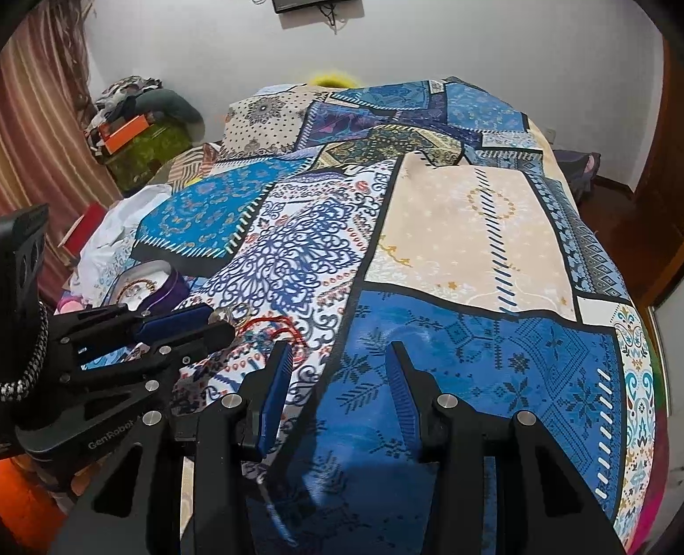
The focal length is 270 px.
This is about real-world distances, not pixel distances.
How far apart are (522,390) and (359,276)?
125 millimetres

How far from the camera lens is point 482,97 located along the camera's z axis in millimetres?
509

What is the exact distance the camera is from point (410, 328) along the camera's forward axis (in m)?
0.15

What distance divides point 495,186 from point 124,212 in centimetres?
105.6

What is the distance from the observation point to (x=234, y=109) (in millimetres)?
577

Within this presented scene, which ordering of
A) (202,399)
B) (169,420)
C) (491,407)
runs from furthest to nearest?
(202,399)
(491,407)
(169,420)

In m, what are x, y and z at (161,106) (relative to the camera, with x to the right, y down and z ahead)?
(-1.036, -1.005, 1.089)

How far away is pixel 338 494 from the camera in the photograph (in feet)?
0.27

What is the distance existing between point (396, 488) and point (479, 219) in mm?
232

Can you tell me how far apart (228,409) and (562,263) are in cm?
24.9

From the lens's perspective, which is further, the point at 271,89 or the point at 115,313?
the point at 271,89

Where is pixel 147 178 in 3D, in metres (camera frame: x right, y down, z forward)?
(-1.157, -0.601, 1.253)

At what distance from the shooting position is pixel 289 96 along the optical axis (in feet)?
1.86

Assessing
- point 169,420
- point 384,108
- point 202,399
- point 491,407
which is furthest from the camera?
point 384,108

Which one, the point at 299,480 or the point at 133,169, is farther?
the point at 133,169

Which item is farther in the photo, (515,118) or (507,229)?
(515,118)

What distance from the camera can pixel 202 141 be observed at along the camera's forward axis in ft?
4.99

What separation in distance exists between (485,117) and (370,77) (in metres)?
0.93

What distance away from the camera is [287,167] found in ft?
1.41

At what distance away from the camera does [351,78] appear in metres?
1.14

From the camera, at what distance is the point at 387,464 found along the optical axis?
0.09 m

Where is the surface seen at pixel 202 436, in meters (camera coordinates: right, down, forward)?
(-0.038, 0.044, 0.059)
